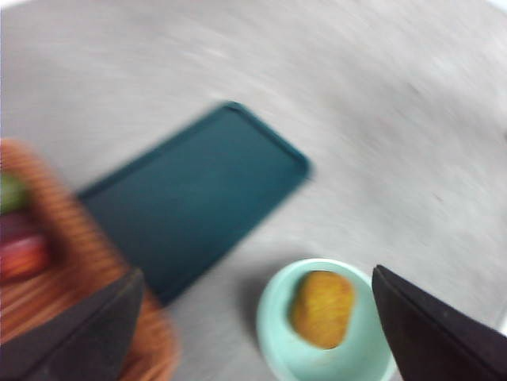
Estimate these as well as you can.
Report fingertip-to-bowl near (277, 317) range. -> 26.0 centimeters
Compute the displacement from the fingertips to the fruit in the end-effector frame. -> right 5.5 centimeters, down 14.4 centimeters, forward 16.6 centimeters
Determine how far the end effector tips are from the wicker basket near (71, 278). -> 29.6 centimeters
distance left right from fingers to the dark teal tray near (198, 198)? -> left 7.2 centimeters
what's the forward distance to the dark teal tray from the fingertips along the tool axis -> 28.4 centimeters
